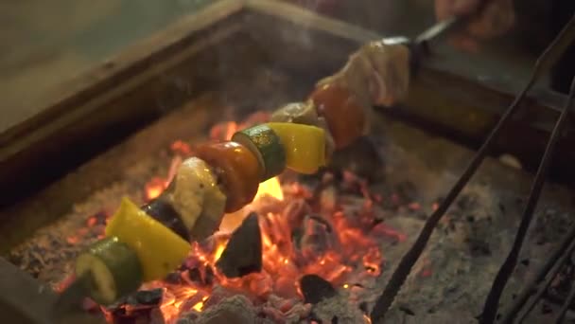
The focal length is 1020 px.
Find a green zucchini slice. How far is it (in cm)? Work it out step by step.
Pixel: (110, 270)
Edge pixels: (90, 247), (130, 293)
Apparent size = √((130 - 90)² + (293 - 247)²) = 61 px
Actual size ≈ 3.6 cm
Depth = focal length · actual size / apparent size = 1020 · 3.6 / 61 = 60.2 cm
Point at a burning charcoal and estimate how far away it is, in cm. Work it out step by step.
Pixel: (243, 250)
Edge pixels: (232, 277), (256, 214)
Apparent size = √((256 - 232)² + (277 - 214)²) = 67 px
Actual size ≈ 5.0 cm
Depth = focal length · actual size / apparent size = 1020 · 5.0 / 67 = 76.1 cm
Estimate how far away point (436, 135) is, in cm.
90.1
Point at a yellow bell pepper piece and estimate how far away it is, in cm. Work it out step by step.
Pixel: (148, 241)
Edge pixels: (116, 211), (177, 267)
Apparent size = √((177 - 116)² + (267 - 211)²) = 83 px
Actual size ≈ 4.9 cm
Depth = focal length · actual size / apparent size = 1020 · 4.9 / 83 = 60.2 cm
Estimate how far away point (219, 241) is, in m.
0.78
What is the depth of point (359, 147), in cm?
89.7
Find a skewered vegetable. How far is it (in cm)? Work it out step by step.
Pixel: (243, 172)
Edge pixels: (90, 283), (408, 53)
Apparent size = √((408 - 90)² + (283 - 53)²) = 392 px
Actual size ≈ 25.3 cm
Depth = focal length · actual size / apparent size = 1020 · 25.3 / 392 = 65.8 cm
